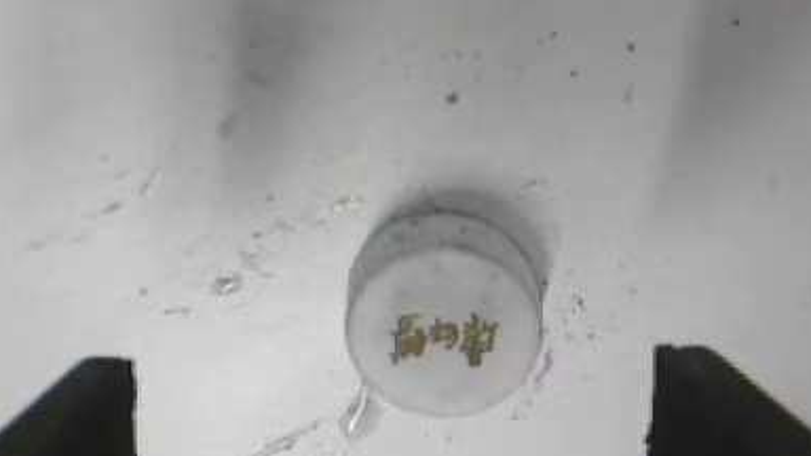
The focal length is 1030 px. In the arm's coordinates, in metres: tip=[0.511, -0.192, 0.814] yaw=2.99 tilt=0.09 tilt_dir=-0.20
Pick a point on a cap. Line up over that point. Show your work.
Cap: at (444, 311)
Where the gripper would land: (410, 312)
Error right in the image ≈ 0.004 m
Error up in the image ≈ 0.001 m
Image right, in the arm's axes = (cos(yaw), sin(yaw)) = (cos(2.99), sin(2.99)) = (-0.989, 0.151)
Image up, in the arm's axes = (-sin(yaw), cos(yaw)) = (-0.151, -0.989)
Move = error right × image right + error up × image up = 0.004 × (-0.989, 0.151) + 0.001 × (-0.151, -0.989) = (-0.004, 0.000) m
Goal = tip + move = (0.511, -0.192) + (-0.004, 0.000) = (0.507, -0.192) m
Length of the move = √((-0.004)² + 0.000²) = 0.004 m
Lined up before moving (within 0.02 m)? 0.004 < 0.02, so yes
